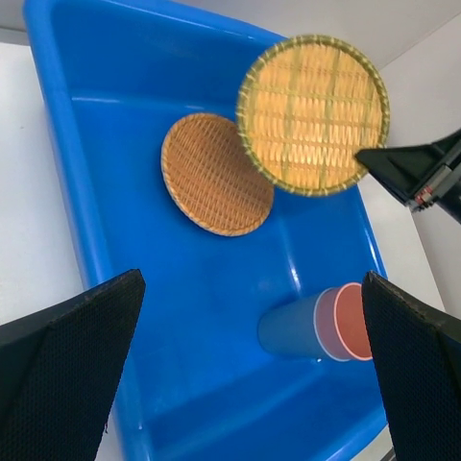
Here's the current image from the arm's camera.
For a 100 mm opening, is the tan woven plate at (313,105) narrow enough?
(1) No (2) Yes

1

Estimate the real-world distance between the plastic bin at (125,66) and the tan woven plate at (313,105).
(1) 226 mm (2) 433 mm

1

